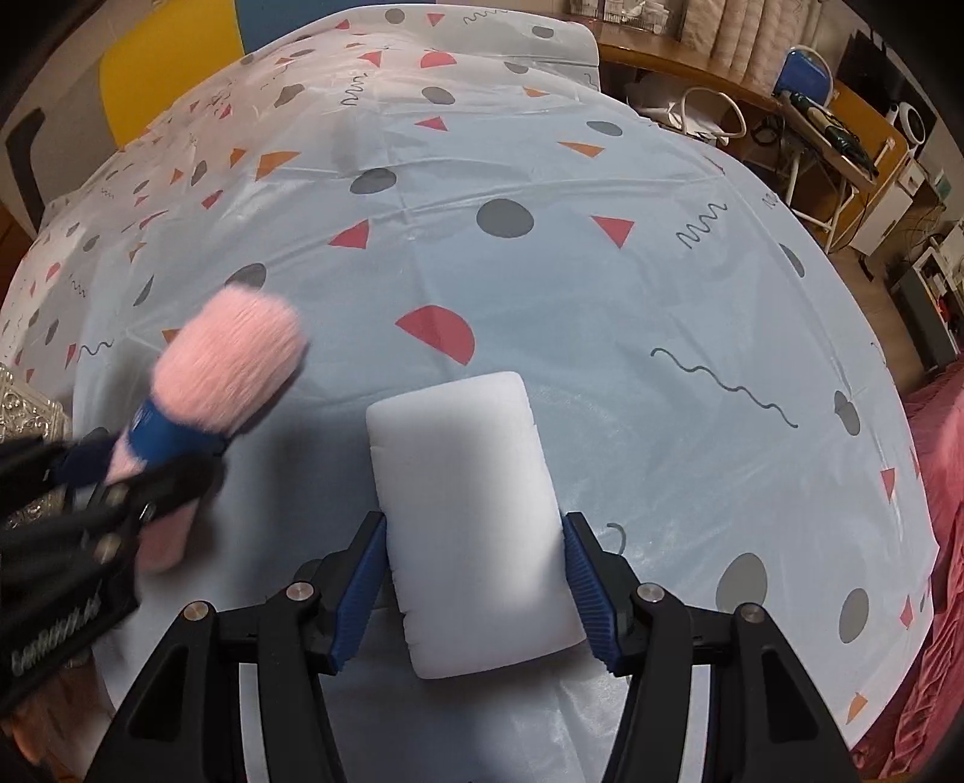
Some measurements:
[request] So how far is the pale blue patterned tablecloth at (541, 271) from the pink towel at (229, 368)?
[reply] Around 144 millimetres, point to point.
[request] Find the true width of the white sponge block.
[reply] Close to 55 millimetres.
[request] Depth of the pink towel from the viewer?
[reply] 115 millimetres from the camera.
